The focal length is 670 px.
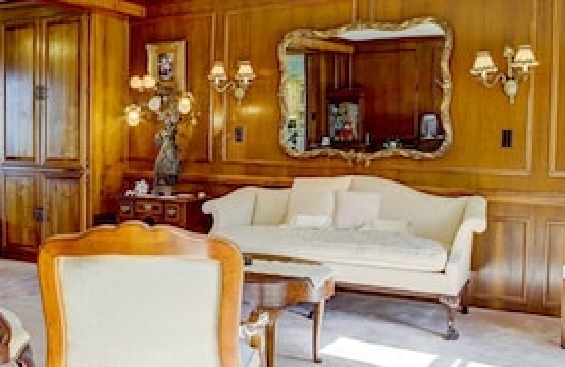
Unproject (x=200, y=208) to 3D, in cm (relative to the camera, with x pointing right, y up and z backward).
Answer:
(-74, -22, -599)

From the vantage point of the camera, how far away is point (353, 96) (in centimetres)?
564

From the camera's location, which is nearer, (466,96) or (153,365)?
(153,365)

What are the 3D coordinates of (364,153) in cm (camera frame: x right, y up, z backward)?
(65, 25, -561)

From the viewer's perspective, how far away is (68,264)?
6.28 feet

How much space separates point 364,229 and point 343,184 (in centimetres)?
48

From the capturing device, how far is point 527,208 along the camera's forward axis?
200 inches

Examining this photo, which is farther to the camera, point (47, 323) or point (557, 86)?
point (557, 86)

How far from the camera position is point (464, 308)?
510cm

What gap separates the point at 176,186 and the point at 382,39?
7.56ft

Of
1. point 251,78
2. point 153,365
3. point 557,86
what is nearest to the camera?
point 153,365

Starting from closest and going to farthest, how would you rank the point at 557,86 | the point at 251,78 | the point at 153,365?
the point at 153,365
the point at 557,86
the point at 251,78

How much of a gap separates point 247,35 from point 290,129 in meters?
0.95

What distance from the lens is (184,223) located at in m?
5.86

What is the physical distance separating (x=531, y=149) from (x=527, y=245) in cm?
69

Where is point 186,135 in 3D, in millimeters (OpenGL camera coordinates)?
(-924, 461, -6329)

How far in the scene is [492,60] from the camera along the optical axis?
511 centimetres

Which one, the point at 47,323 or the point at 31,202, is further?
the point at 31,202

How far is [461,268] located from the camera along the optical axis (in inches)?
182

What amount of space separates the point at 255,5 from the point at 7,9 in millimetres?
2711

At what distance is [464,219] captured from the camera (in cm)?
491

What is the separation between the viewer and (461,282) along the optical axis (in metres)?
4.68

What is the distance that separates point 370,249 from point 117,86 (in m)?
3.21
